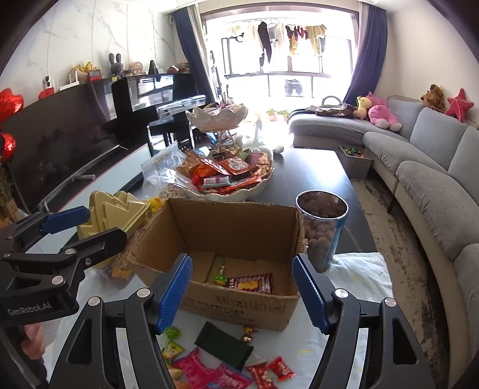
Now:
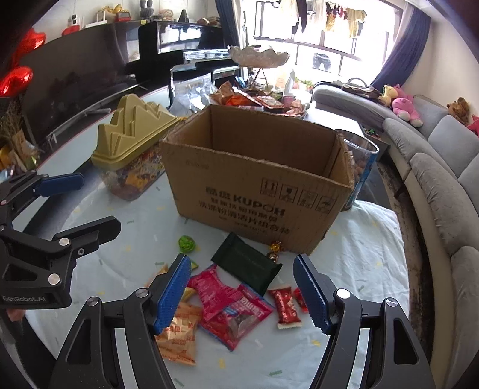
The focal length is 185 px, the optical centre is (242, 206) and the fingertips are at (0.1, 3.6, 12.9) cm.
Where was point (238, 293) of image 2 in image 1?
[218, 372]
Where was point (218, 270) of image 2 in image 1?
[201, 353]
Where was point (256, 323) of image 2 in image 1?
out of view
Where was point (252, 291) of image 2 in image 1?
[231, 368]
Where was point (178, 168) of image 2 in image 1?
[147, 279]
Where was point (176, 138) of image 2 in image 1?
[140, 249]
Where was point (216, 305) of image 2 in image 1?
[200, 383]
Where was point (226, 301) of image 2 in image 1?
[209, 379]
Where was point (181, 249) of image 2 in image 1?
[168, 337]
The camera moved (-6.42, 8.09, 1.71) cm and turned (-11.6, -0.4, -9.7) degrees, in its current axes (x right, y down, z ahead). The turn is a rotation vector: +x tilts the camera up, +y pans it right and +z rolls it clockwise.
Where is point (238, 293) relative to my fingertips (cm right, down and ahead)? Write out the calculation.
In image 1: (218, 372)
Lens distortion: too large to triangulate
Estimated depth ≈ 20.9 cm
Right of the camera ≈ -0.5 cm
Down from the camera ≈ 10.8 cm
From the fingertips = (right, down, depth) - fingertips = (-0.5, 10.8, 20.9) - (0.1, 3.6, 12.9) = (-0.6, 7.2, 8.0) cm
Is that point where the fingertips would close? no
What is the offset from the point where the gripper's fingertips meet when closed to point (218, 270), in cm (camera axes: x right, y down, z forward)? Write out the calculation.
In image 1: (201, 353)
Lens distortion: too large to triangulate
Estimated depth ≈ 24.9 cm
Right of the camera ≈ -3.3 cm
Down from the camera ≈ 9.1 cm
From the fingertips = (right, down, depth) - fingertips = (-3.3, 9.1, 24.9) - (0.1, 3.6, 12.9) = (-3.4, 5.5, 12.0) cm
Is that point where the fingertips would close? no
